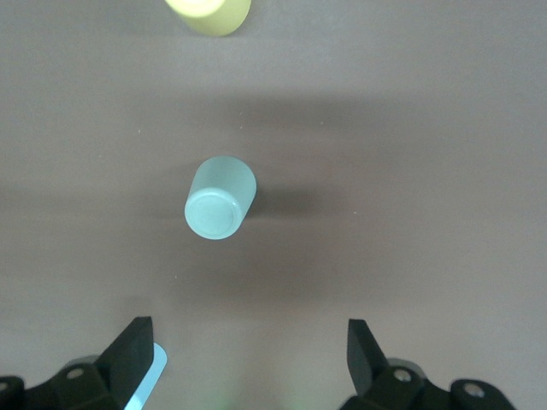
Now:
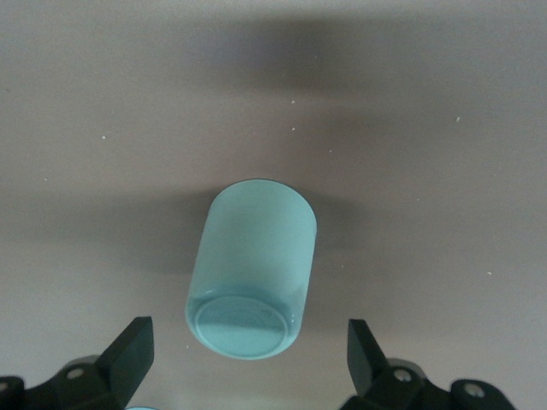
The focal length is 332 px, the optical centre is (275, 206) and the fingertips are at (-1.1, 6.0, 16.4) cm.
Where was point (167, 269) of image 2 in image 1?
[167, 215]
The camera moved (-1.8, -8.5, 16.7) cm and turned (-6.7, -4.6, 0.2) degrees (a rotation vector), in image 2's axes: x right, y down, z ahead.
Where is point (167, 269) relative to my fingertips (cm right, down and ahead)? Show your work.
Match in image 1: (167, 215)
Lens distortion: small
With the camera's turn undone = (167, 215) rotated by (6.7, 4.6, -0.2) degrees = (195, 177)
Shift in y = 177 − 269 = -92 px
Pixels from centre = 177 − 206 = -29 px
Depth = (focal length × move down − pixels from centre × move ahead) ÷ shift = (332 × (-8.5) − (-29) × 16.7) ÷ (-92) = (-2822 − (-484.3)) ÷ (-92) = -2337.7 ÷ (-92) = 25.4 cm
Right of the camera = (x − centre x) × depth ÷ focal length = (167 − 275) × 25.4 ÷ 332 = -8.3 cm
Down from the camera = (y − centre y) × depth ÷ focal length = (269 − 206) × 25.4 ÷ 332 = 4.8 cm
From the fingertips = (right, down, depth) − fingertips = (-8.3, 4.8, 25.4) − (-1.1, 6.0, 16.4) = (-7.2, -1.2, 9.0) cm
Is that point where the fingertips would close? no
